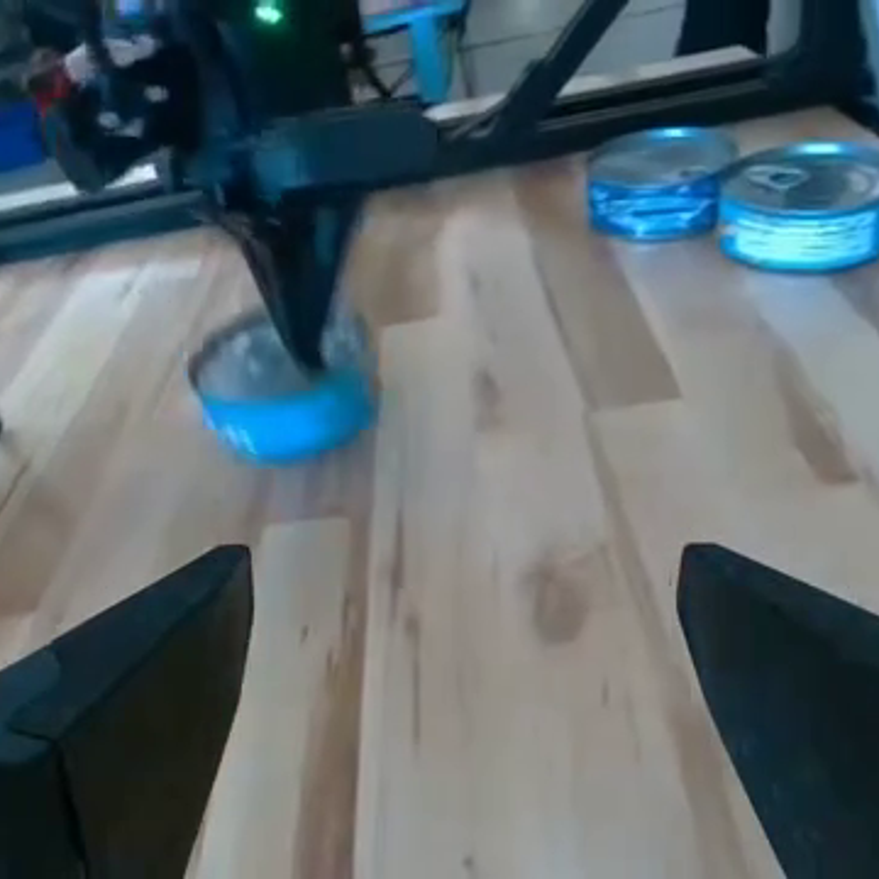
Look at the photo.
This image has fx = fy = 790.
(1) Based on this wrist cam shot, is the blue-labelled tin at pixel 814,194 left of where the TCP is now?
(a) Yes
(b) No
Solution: (b) No
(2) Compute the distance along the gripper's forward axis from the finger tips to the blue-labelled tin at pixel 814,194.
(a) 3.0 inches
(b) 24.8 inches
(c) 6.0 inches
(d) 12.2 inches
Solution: (d) 12.2 inches
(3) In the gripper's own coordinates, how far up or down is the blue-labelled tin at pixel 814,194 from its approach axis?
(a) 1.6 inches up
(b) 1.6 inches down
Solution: (a) 1.6 inches up
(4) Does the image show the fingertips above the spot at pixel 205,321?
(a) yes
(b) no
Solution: (b) no
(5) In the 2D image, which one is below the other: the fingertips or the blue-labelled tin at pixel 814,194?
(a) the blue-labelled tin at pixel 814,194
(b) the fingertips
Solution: (b) the fingertips
